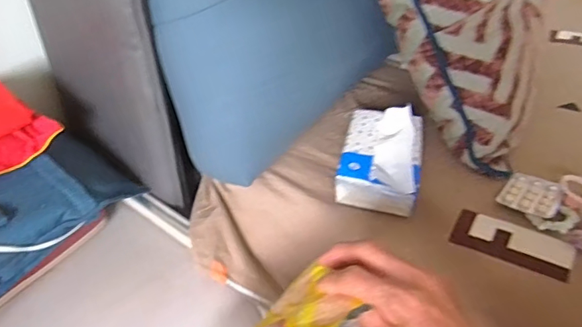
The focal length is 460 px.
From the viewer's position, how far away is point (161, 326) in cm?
56.2

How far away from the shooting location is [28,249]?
504 mm

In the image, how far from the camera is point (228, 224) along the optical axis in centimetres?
62.1

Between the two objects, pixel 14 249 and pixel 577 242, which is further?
pixel 577 242

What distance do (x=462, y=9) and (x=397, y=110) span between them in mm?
144

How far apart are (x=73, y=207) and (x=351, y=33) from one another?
427mm

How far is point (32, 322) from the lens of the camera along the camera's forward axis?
531 mm

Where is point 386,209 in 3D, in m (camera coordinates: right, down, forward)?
(0.110, 0.054, 0.585)

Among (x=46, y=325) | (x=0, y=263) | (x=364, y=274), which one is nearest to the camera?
(x=364, y=274)

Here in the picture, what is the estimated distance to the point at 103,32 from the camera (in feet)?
1.779

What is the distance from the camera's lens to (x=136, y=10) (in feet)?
1.636

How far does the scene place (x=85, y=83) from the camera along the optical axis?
63.6cm

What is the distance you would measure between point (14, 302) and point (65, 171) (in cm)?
17.2

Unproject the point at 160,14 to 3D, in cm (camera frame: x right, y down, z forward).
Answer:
(-15.3, -17.6, 51.7)

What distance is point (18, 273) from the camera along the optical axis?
502 millimetres

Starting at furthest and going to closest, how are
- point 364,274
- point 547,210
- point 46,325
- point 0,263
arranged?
point 547,210
point 46,325
point 0,263
point 364,274

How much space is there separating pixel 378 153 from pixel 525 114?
0.694 ft

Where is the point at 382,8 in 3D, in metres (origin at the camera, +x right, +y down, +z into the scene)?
(0.116, -0.204, 0.618)

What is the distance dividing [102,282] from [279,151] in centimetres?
28.9

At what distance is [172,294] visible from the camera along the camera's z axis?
0.585 metres

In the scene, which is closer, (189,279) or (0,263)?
(0,263)

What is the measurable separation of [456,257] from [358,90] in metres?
0.320
